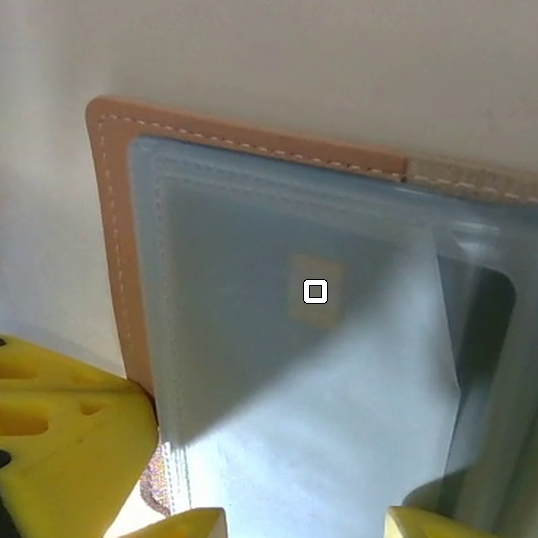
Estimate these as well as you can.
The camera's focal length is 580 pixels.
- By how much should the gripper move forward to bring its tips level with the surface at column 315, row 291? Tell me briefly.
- The surface at column 315, row 291: 0.6 cm.
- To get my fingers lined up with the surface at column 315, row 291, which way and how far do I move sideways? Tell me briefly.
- About 0.1 cm right, I think.
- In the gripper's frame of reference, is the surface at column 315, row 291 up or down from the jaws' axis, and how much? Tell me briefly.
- 4.1 cm up in the tool frame.
